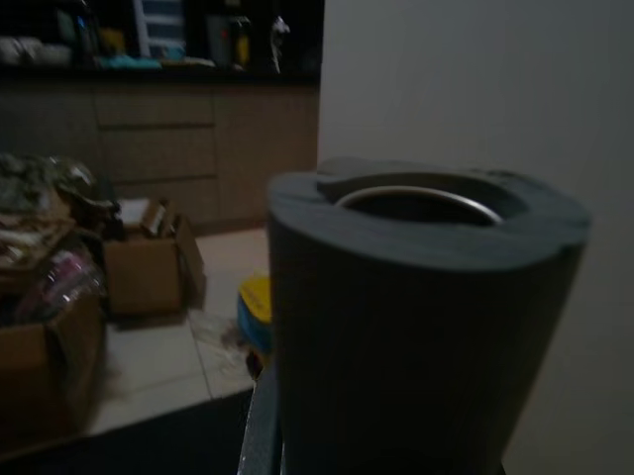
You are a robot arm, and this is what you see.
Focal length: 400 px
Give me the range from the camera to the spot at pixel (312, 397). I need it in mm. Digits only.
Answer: 69
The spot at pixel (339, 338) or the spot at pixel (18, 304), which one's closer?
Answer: spot at pixel (339, 338)
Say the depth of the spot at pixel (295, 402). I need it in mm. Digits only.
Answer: 73
